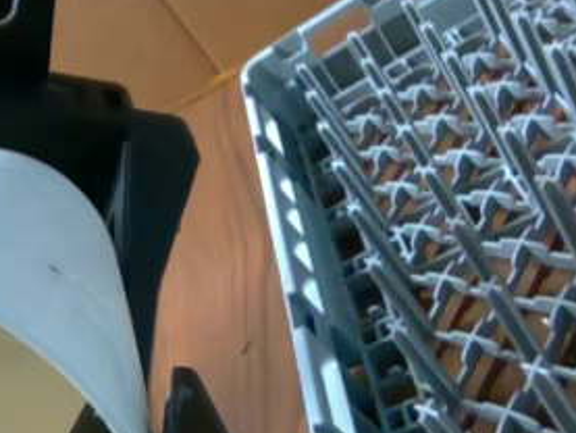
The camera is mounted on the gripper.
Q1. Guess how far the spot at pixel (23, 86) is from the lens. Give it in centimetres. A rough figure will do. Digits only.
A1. 16

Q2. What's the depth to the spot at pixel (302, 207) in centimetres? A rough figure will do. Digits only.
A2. 55

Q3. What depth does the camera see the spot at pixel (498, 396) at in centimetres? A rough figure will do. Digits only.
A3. 44

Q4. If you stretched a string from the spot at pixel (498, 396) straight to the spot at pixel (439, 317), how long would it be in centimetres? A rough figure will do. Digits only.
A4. 6

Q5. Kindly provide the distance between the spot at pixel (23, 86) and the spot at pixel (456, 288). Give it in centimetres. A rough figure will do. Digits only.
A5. 38

